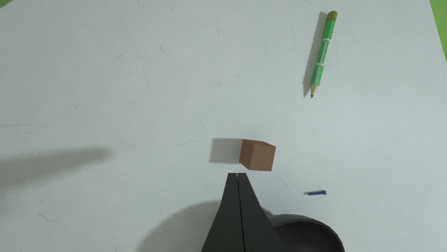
[request] Is the pencil right of the gripper or left of it?
(A) right (B) left
[reply] (A)
[request] Is the bolt right of the gripper or left of it?
(A) left (B) right
[reply] (B)
[request] Is the cube right of the gripper or left of it?
(A) right (B) left
[reply] (A)
[request] Seen from my wrist camera, is the pencil above or below my line, and how far?
(A) down 7.1 cm (B) up 7.1 cm
[reply] (B)
[request] Q: Based on the wrist camera image, which vertical direction must the end effector shift to point directly at the bolt?
(A) down (B) up
[reply] (A)
